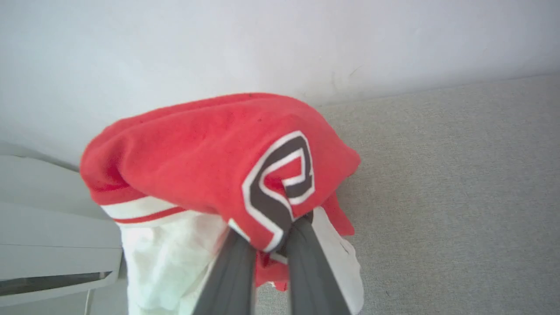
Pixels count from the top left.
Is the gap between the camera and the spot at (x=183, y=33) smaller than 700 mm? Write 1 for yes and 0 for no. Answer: 1
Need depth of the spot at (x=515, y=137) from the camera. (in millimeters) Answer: roughly 289 mm
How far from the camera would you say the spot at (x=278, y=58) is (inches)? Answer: roughly 14.2 in
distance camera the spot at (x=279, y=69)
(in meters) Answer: roughly 0.382 m
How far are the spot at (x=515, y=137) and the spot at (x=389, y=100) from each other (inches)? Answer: roughly 7.2 in
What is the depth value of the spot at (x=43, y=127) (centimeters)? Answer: roughly 55.5 cm
